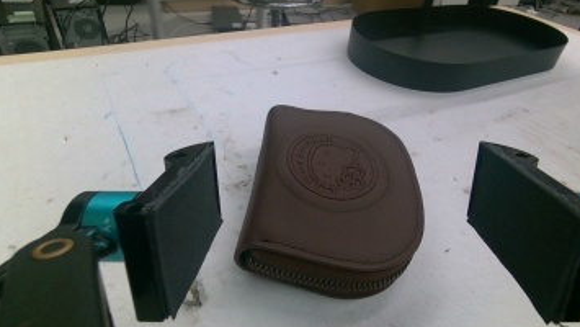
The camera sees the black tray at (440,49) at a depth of 43.9 cm.
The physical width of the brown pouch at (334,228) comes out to 8.3 cm.
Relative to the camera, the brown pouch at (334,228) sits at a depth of 15.9 cm.
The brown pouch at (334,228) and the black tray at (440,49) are 35.8 cm apart.
